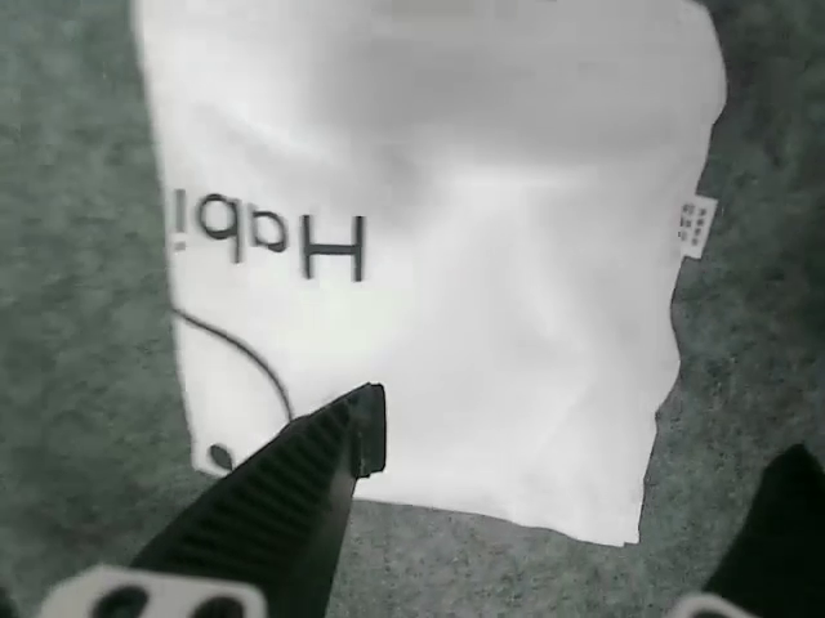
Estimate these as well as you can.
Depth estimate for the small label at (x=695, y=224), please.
~17.3 cm
